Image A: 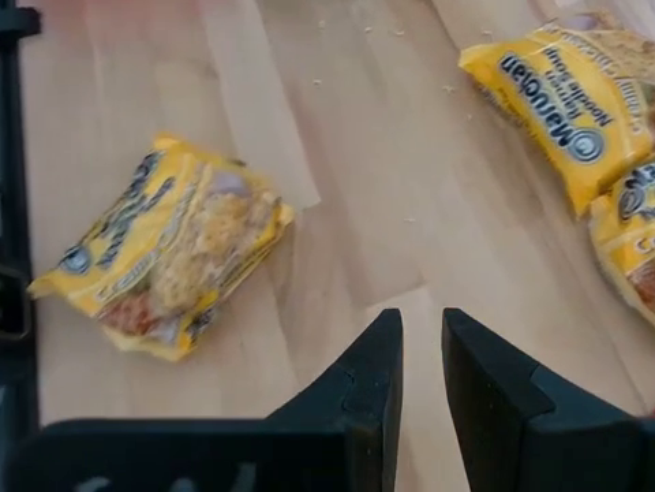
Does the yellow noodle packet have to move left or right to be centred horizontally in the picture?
right
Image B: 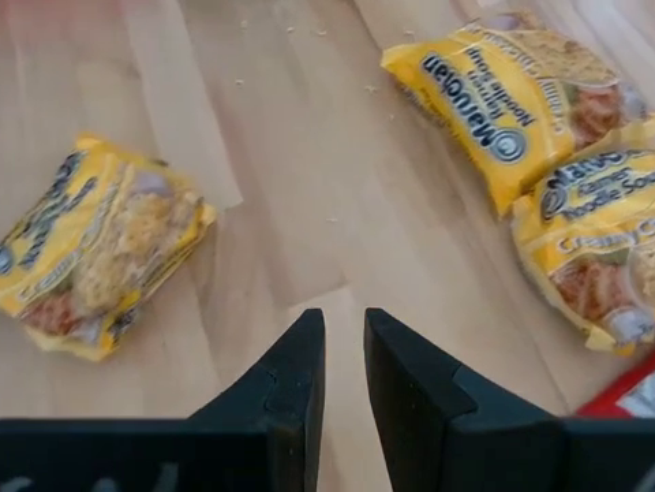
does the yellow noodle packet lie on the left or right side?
left
